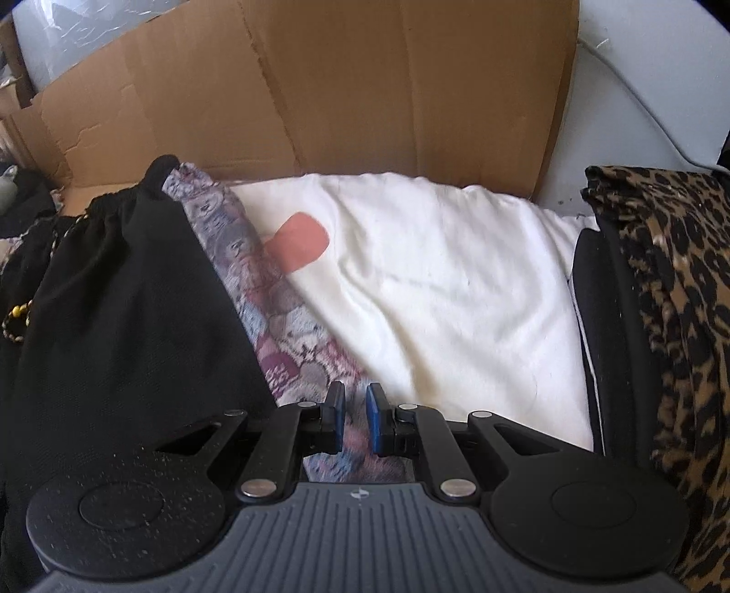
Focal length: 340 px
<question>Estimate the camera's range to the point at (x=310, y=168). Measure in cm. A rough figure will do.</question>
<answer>approximately 29 cm</answer>
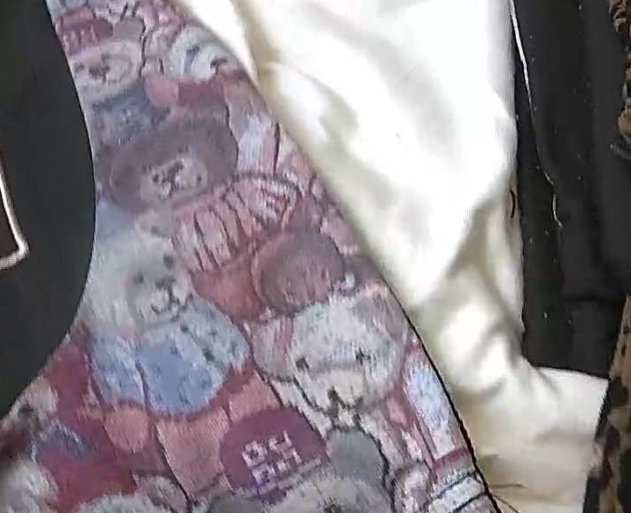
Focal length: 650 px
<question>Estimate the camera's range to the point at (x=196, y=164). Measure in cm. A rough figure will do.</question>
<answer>approximately 20 cm</answer>
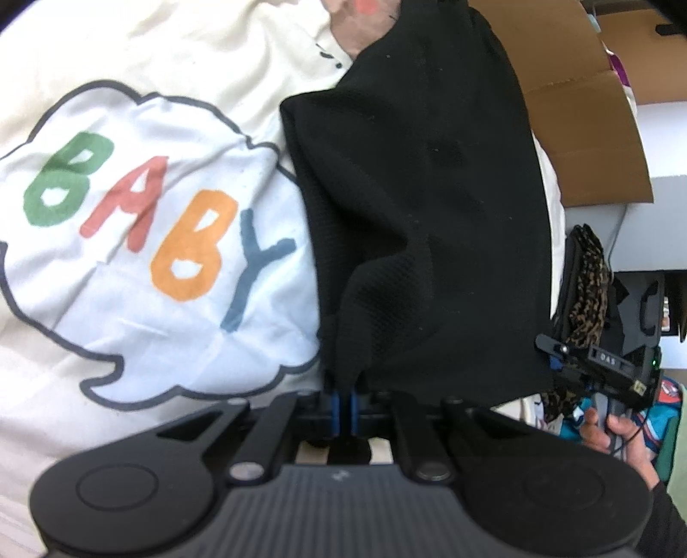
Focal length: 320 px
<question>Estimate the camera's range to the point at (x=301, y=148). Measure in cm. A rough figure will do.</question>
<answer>approximately 13 cm</answer>
